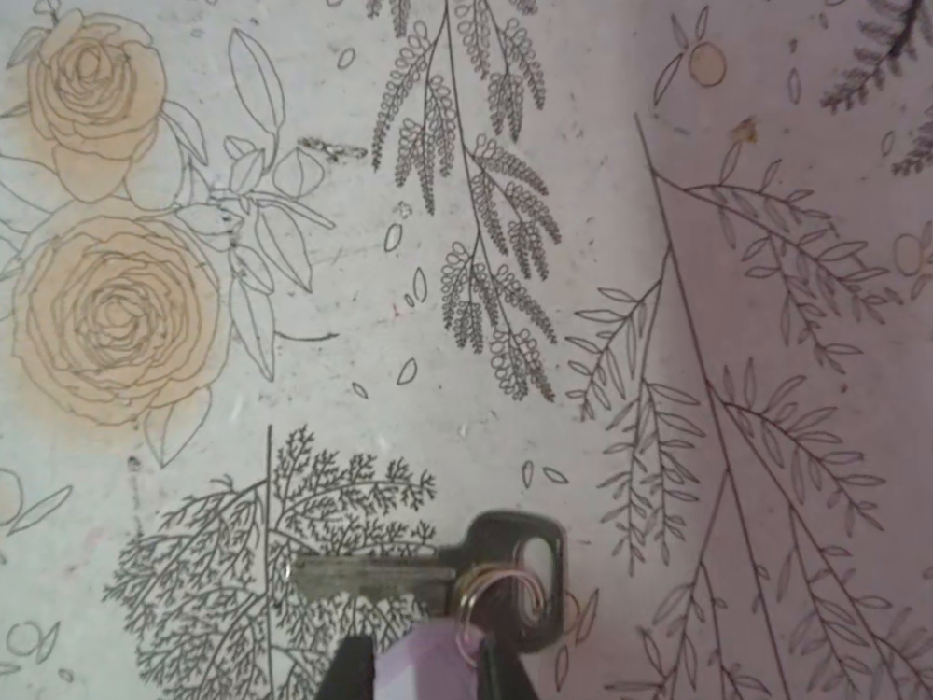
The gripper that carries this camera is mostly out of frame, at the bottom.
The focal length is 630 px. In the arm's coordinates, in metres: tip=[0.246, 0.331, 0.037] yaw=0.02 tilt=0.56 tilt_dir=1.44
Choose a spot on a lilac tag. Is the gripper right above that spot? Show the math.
Lilac tag: at (425, 684)
Going straight down, the gripper lands at: (405, 614)
Error right in the image ≈ 0.004 m
Error up in the image ≈ -0.012 m
Image right, in the arm's axes = (cos(yaw), sin(yaw)) = (cos(0.02), sin(0.02)) = (1.000, 0.020)
Image up, in the arm's axes = (-sin(yaw), cos(yaw)) = (-0.020, 1.000)
Move = error right × image right + error up × image up = 0.004 × (1.000, 0.020) + (-0.012) × (-0.020, 1.000) = (0.004, -0.012) m
New position = tip + move = (0.246, 0.331) + (0.004, -0.012) = (0.250, 0.319) m
Length of the move = √(0.004² + (-0.012)²) = 0.013 m
Lined up (within 0.02 m)? 0.013 < 0.02, so yes
